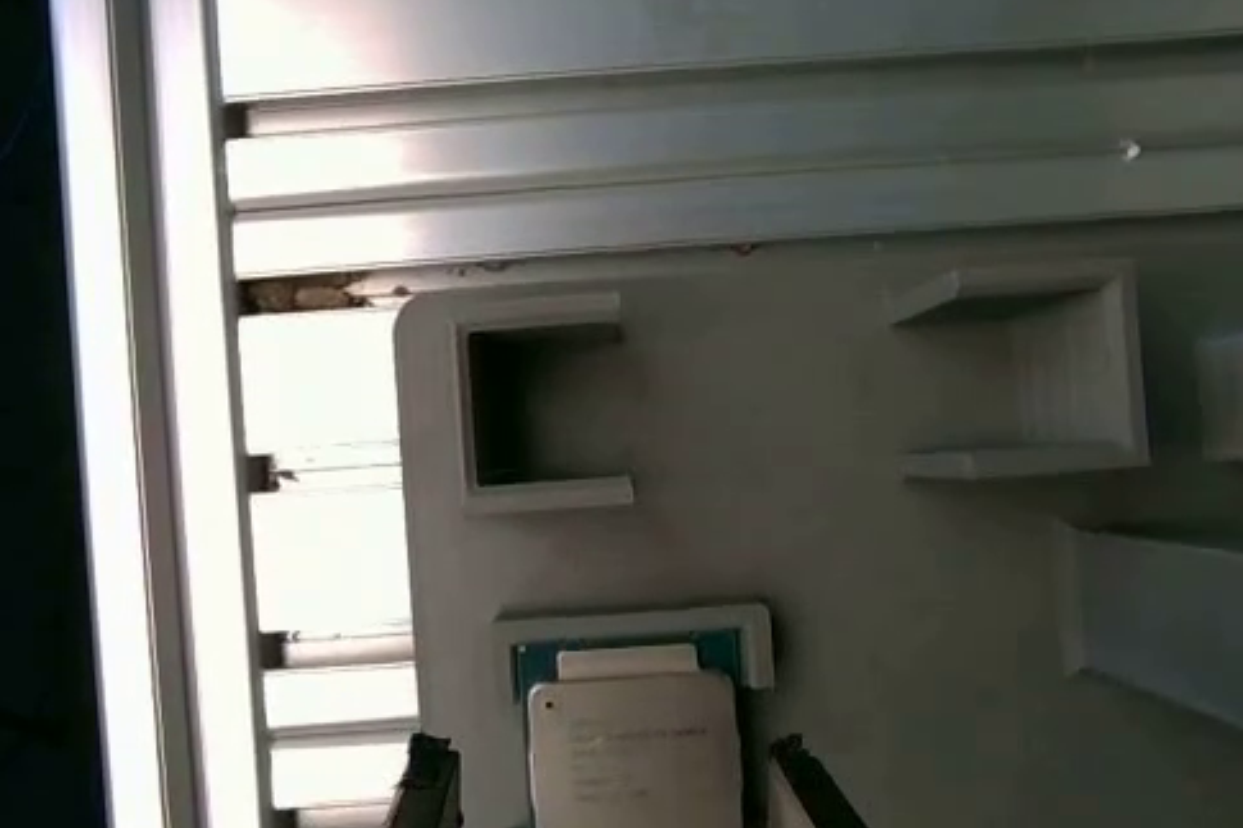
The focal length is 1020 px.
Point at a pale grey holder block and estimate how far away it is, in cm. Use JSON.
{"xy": [1054, 406], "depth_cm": 20.6}
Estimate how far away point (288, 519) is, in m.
0.229
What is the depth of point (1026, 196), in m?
0.228
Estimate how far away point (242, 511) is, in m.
0.229
